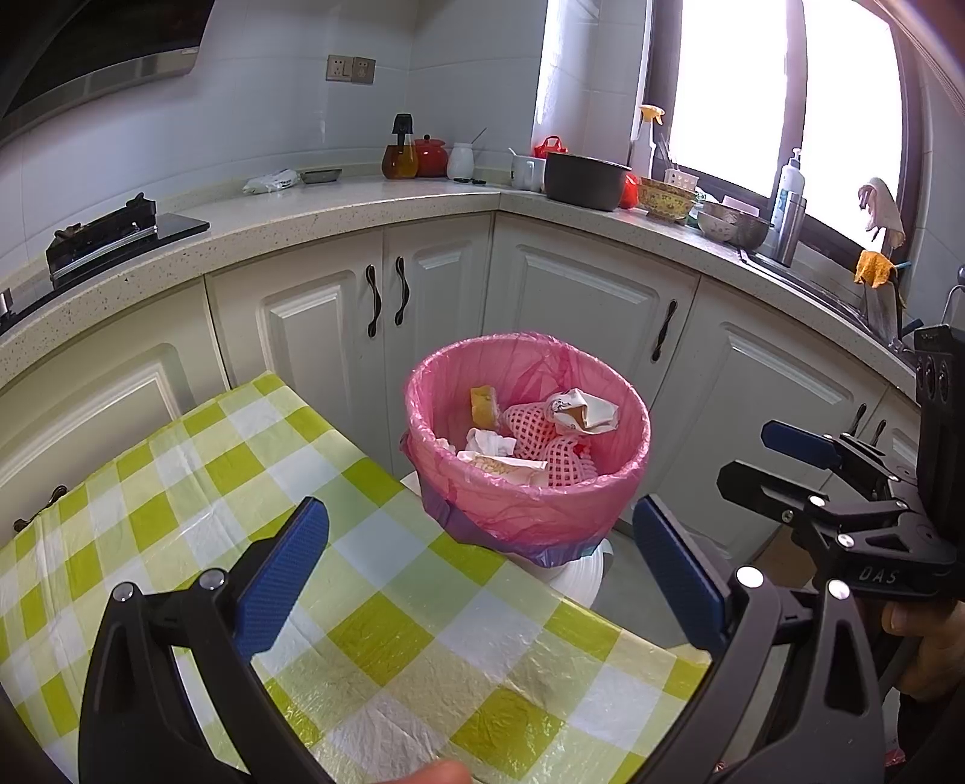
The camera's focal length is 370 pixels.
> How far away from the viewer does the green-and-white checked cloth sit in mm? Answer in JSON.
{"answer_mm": 220}
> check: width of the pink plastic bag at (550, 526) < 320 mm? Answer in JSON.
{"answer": true}
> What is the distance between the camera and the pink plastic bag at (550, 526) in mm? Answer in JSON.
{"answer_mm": 288}
